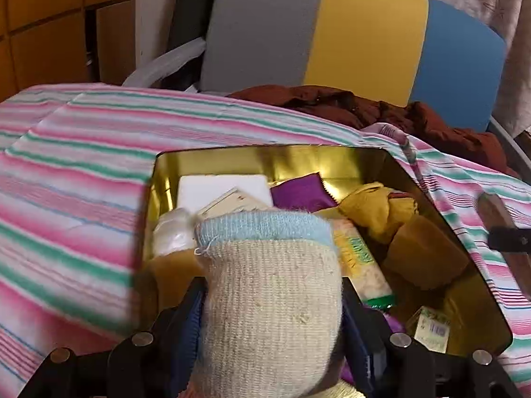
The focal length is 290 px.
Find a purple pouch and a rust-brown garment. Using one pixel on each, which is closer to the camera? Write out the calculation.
Purple pouch: pixel (306, 193), depth ≈ 28.8 cm
Rust-brown garment: pixel (417, 119), depth ≈ 74.6 cm
Comparison: 28.8 < 74.6
Answer: purple pouch
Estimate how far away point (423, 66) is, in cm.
81.7
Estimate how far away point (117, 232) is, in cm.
25.8
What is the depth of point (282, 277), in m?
0.096
